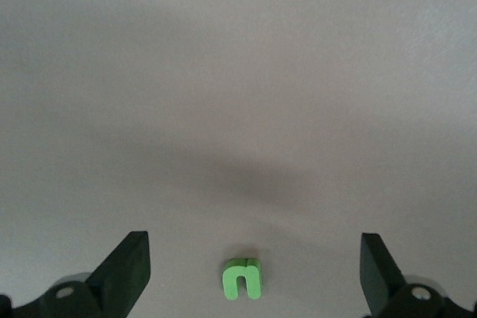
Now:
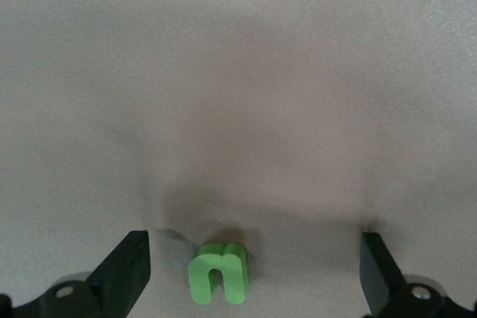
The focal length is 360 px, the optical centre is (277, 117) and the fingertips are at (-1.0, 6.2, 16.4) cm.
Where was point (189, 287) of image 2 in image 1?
[223, 288]
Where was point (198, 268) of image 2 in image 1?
[229, 276]
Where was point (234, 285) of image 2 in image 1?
[253, 286]
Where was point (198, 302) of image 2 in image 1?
[228, 298]
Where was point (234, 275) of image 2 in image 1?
[253, 279]
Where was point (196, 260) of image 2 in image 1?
[228, 270]
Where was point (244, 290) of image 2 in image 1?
[260, 289]
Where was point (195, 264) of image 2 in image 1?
[227, 273]
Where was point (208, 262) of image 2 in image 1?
[236, 271]
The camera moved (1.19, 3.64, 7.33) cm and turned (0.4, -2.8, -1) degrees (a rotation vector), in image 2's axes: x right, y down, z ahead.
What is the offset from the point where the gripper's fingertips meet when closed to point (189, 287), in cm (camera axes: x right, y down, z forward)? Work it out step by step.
In image 1: (223, 288)
Lens distortion: small
Corrected for the turn = (223, 288) rotated by (-0.4, 2.8, 1) degrees = (238, 289)
Disparity in x = 238 - 189 = 49 px
Pixels from centre = 238 - 277 = -39 px
Depth = (focal length × move right - pixels from centre × move ahead) / disparity = (360 × 1.19 - (-39) × 7.33) / 49 = (428.4 - (-285.87)) / 49 = 714.27 / 49 = 14.6 cm
Right of the camera = (x - centre x) × depth / focal length = (189 - 277) × 14.6 / 360 = -3.6 cm
Down from the camera = (y - centre y) × depth / focal length = (287 - 117) × 14.6 / 360 = 6.9 cm
From the fingertips = (right, down, depth) - fingertips = (-3.6, 6.9, 14.6) - (-1.0, 6.2, 16.4) = (-2.6, 0.7, -1.8) cm
Is that point where the fingertips would close? maybe
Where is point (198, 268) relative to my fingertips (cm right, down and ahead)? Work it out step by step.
In image 1: (229, 276)
Lens distortion: small
Corrected for the turn = (229, 276) rotated by (-0.4, 2.8, 1) degrees = (244, 277)
Disparity in x = 244 - 198 = 46 px
Pixels from centre = 244 - 277 = -33 px
Depth = (focal length × move right - pixels from centre × move ahead) / disparity = (360 × 1.19 - (-33) × 7.33) / 46 = (428.4 - (-241.89)) / 46 = 670.29 / 46 = 14.6 cm
Right of the camera = (x - centre x) × depth / focal length = (198 - 277) × 14.6 / 360 = -3.2 cm
Down from the camera = (y - centre y) × depth / focal length = (268 - 117) × 14.6 / 360 = 6.1 cm
From the fingertips = (right, down, depth) - fingertips = (-3.2, 6.1, 14.6) - (-1.0, 6.2, 16.4) = (-2.2, -0.1, -1.8) cm
Is that point where the fingertips would close? maybe
